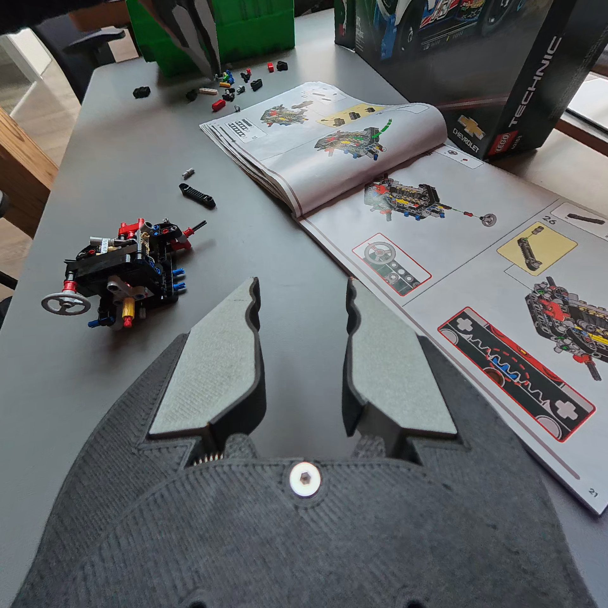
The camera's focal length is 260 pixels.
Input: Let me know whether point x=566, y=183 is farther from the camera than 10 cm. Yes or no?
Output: Yes
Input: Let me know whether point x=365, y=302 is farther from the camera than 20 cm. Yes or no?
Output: No
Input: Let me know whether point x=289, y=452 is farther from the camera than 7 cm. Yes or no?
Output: Yes
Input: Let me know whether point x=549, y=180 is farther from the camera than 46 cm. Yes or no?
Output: No
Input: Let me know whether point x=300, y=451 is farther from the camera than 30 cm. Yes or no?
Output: No
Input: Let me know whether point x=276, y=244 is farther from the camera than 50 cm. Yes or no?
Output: No
